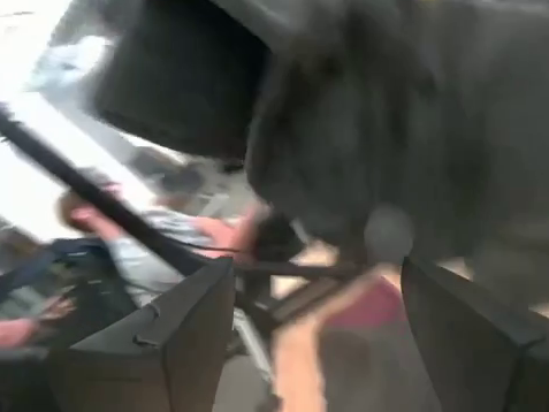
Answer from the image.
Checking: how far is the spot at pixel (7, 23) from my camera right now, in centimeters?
Approximately 370.1 cm.

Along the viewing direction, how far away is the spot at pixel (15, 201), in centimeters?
Approximately 385.9 cm.

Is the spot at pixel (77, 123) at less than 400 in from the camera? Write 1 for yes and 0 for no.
1

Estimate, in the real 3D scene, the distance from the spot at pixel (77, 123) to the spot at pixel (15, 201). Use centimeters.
Approximately 146.8 cm.

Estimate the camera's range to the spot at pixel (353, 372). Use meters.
Approximately 0.504 m.

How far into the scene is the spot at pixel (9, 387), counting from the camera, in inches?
Approximately 1.4 in.

